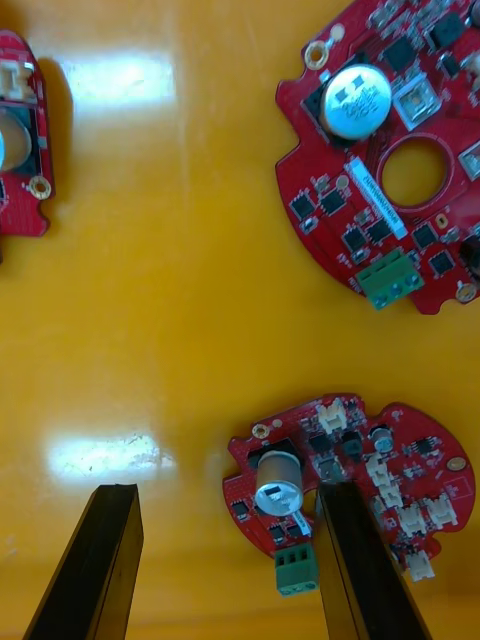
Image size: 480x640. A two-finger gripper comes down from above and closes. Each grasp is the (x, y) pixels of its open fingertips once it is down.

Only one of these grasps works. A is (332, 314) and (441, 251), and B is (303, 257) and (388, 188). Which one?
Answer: A

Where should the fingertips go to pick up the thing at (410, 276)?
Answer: [[355, 240], [411, 313]]

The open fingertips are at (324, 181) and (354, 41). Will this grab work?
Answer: Yes

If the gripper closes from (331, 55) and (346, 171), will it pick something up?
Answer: Yes

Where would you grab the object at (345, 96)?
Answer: [[304, 44], [370, 179]]

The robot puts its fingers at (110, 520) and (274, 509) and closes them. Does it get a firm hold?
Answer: No

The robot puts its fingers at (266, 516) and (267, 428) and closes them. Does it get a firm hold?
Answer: Yes

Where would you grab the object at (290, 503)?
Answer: [[222, 482], [330, 465]]

